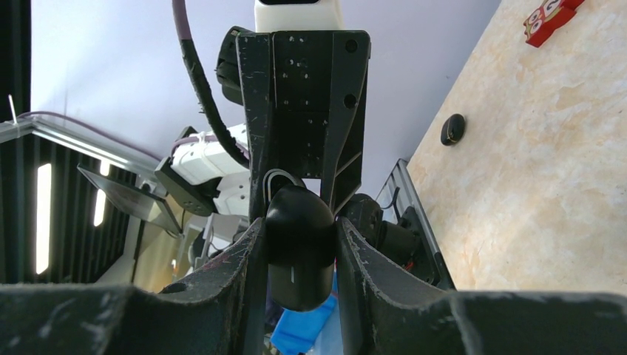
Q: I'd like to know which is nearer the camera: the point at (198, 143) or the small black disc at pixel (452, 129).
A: That's the point at (198, 143).
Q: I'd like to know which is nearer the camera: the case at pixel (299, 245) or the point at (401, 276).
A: That's the point at (401, 276).
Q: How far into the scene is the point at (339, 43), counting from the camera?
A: It's roughly 18.8 centimeters from the lens.
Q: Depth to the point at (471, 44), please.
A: The camera is 65.4 centimeters from the point at (471, 44).
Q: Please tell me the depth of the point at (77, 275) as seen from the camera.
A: Maybe 347.1 centimeters.
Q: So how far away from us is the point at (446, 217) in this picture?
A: Close to 48.1 centimeters.
